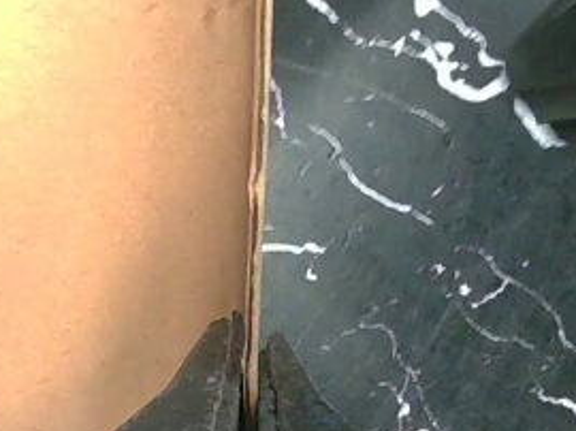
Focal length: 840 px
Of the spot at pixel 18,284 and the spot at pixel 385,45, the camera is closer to the spot at pixel 18,284.
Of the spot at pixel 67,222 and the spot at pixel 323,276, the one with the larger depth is the spot at pixel 323,276.
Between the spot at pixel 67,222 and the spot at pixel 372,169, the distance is ten centimetres.
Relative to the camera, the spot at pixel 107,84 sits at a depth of twenty centimetres.
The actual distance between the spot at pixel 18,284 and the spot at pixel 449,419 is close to sixteen centimetres.
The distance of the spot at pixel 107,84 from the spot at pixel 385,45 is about nine centimetres.
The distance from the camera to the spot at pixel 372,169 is twenty-six centimetres.
